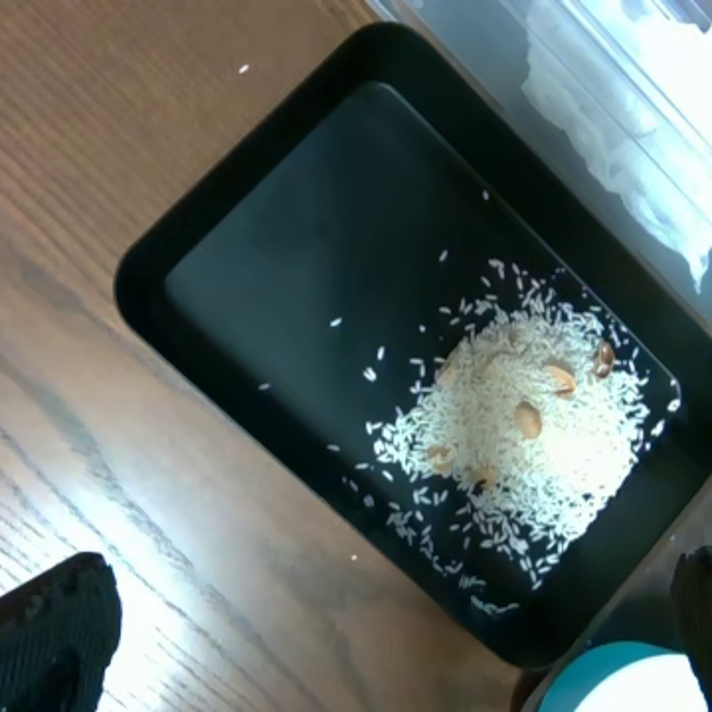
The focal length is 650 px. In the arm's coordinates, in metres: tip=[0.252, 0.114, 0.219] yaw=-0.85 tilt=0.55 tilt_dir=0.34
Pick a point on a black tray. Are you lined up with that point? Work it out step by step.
Black tray: pixel (289, 258)
Spot straight below the gripper: (287, 446)
Gap right in the picture: about 0.000 m
Gap up in the picture: about 0.094 m
Picture right, in the arm's axes = (cos(yaw), sin(yaw)) = (cos(-0.85), sin(-0.85)) = (0.660, -0.751)
Picture up, in the arm's axes = (-sin(yaw), cos(yaw)) = (0.751, 0.660)
Move = gap right * picture right + gap up * picture up = 0.000 * (0.660, -0.751) + 0.094 * (0.751, 0.660) = (0.071, 0.062) m
Target = tip + move = (0.252, 0.114) + (0.071, 0.062) = (0.323, 0.176) m
Distance to move = sqrt(0.071^2 + 0.062^2) = 0.094 m
Lined up (within 0.02 m)? 0.094 >= 0.02, so no
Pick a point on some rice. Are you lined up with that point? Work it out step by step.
Rice: pixel (517, 428)
Spot straight below the gripper: (287, 446)
Gap right in the picture: about 0.120 m
Gap up in the picture: about 0.009 m
Picture right, in the arm's axes = (cos(yaw), sin(yaw)) = (cos(-0.85), sin(-0.85)) = (0.660, -0.751)
Picture up, in the arm's axes = (-sin(yaw), cos(yaw)) = (0.751, 0.660)
Move = gap right * picture right + gap up * picture up = 0.120 * (0.660, -0.751) + 0.009 * (0.751, 0.660) = (0.086, -0.084) m
Target = tip + move = (0.252, 0.114) + (0.086, -0.084) = (0.338, 0.030) m
Distance to move = sqrt(0.086^2 + (-0.084)^2) = 0.120 m
Lined up (within 0.02 m)? 0.120 >= 0.02, so no
